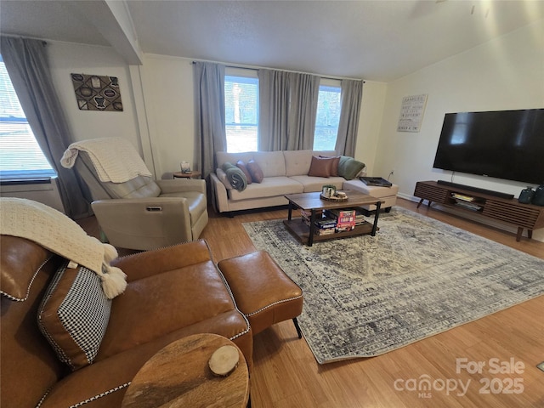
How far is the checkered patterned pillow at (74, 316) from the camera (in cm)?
72.2
